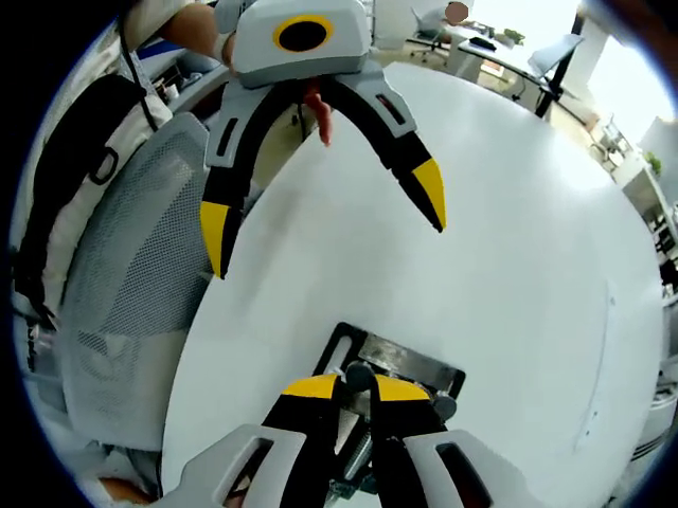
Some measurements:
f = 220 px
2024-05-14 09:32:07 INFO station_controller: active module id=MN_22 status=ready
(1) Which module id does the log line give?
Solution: The log line gives the module id MN_22.
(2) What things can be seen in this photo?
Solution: The photo shows two grippers with yellow-marked tips, a white table, a dark metal device, a mesh-backed chair, a black and white bag or garment, and office furniture in the background.
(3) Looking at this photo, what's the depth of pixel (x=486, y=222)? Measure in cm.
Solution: 24.0
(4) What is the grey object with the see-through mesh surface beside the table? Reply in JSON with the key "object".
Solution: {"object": "chair"}
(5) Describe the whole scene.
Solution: Two grippers with black and yellow fingers are over a white tabletop, and one of them is at a dark metal device. A grey mesh chair stands beside the table. Behind it is a bright office with desks, a chair and some plants.
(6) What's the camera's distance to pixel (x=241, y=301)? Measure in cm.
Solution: 22.4
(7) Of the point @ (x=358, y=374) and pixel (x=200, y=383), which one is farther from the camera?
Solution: pixel (x=200, y=383)
